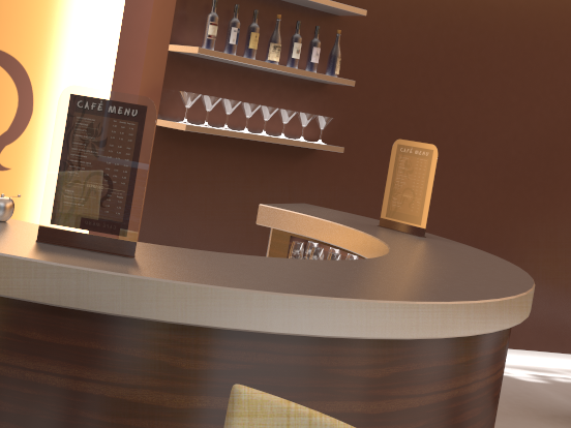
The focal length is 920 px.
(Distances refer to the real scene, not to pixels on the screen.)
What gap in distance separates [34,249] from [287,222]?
2.19 metres

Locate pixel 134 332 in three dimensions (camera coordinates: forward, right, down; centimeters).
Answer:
(219, -36, 28)

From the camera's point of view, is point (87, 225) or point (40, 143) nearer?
point (87, 225)

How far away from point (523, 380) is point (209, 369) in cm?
475

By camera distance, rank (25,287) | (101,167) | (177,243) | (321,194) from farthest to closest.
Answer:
(321,194) → (177,243) → (101,167) → (25,287)

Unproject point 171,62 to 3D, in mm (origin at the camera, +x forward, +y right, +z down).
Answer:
(5066, -640, -847)

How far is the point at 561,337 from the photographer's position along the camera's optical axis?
7205 millimetres

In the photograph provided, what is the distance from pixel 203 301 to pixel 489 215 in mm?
4936

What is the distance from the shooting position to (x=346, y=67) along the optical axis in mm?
5973

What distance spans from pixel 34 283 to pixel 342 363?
2.64 feet

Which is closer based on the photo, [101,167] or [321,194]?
[101,167]

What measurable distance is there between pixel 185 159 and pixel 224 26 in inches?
32.1

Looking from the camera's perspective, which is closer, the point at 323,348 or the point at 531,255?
the point at 323,348

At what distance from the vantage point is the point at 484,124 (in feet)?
21.8

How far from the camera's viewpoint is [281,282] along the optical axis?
2365 mm

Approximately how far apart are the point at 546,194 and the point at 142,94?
11.0ft

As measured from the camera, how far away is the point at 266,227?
19.1 ft

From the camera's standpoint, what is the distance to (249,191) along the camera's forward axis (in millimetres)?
5666

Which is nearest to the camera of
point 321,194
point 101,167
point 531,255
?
point 101,167

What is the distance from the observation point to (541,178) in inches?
273

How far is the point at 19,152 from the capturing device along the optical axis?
17.3 feet

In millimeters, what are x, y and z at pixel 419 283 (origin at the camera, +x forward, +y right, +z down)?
(2746, 392, 203)

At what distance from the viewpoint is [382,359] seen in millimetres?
2460
